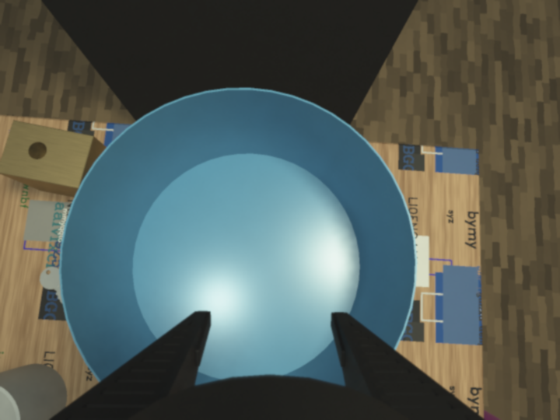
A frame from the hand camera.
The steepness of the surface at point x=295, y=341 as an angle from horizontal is 0°.
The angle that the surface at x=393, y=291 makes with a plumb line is 3°.
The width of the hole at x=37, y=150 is 0.014 metres.
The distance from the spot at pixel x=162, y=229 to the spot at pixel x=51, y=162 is 0.105 metres.
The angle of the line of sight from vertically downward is 10°.
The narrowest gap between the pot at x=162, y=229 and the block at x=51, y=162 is 0.025 metres.
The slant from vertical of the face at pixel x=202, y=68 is 0°.
